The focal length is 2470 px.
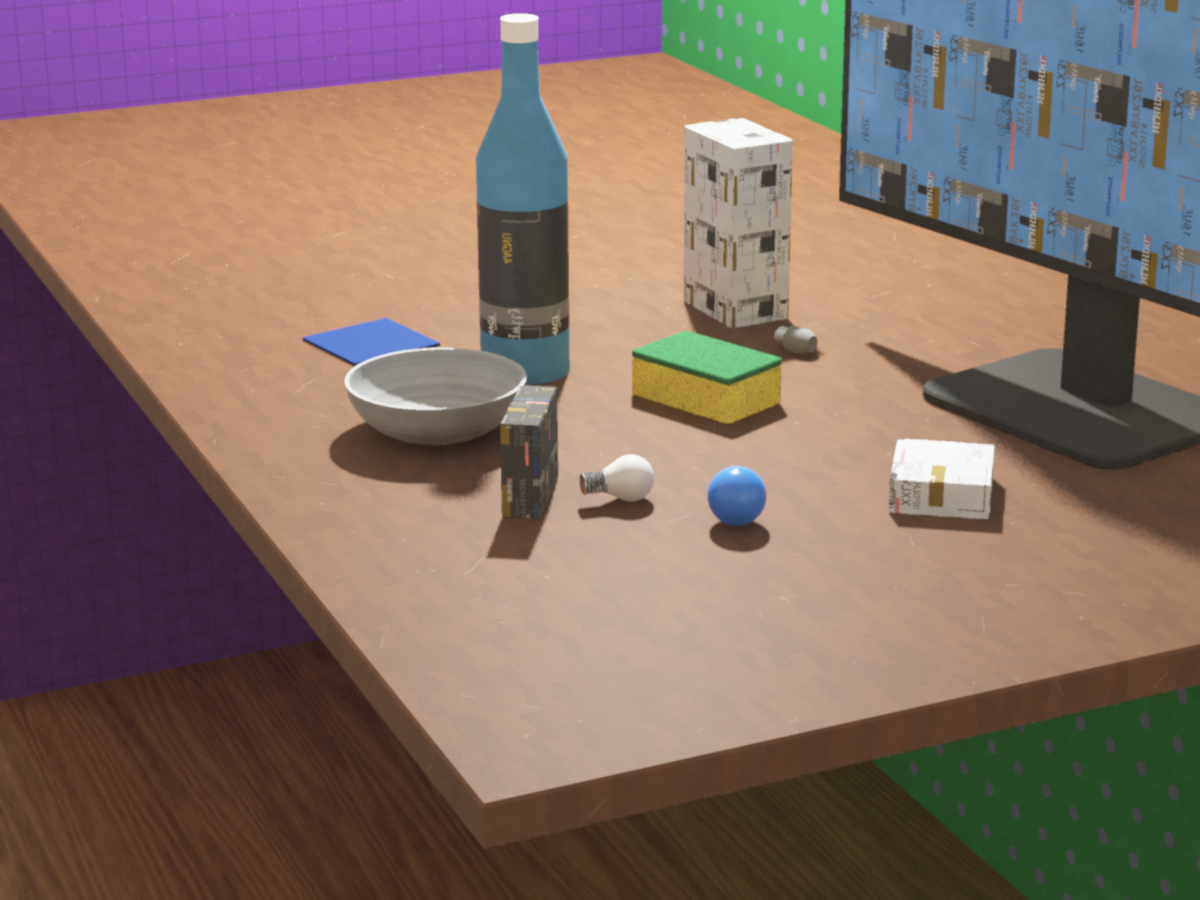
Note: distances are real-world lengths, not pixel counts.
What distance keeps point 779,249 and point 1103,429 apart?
0.385m

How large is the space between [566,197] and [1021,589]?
1.849ft

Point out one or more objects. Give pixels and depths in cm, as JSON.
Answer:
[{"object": "ball", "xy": [736, 496], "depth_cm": 176.3}, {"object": "box", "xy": [941, 479], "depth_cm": 179.6}]

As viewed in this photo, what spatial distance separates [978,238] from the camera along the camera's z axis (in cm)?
204.7

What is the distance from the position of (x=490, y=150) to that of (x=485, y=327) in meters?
0.153

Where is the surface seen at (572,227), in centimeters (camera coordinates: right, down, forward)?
(-2.8, -22.5, 250.1)

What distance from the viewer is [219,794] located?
295.3cm

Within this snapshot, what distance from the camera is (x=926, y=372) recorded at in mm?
2091

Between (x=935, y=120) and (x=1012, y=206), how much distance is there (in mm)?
107

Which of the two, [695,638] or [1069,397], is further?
[1069,397]

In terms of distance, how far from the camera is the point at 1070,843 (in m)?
2.627

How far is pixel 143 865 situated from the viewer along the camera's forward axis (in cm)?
280.3

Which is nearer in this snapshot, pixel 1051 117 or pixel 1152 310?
pixel 1051 117

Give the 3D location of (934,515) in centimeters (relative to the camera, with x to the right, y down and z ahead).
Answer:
(24.4, 4.8, 180.2)

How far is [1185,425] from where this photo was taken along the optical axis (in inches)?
76.53

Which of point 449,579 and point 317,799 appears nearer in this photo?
point 449,579

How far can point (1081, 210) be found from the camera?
1.946 m

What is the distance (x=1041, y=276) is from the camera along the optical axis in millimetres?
2340
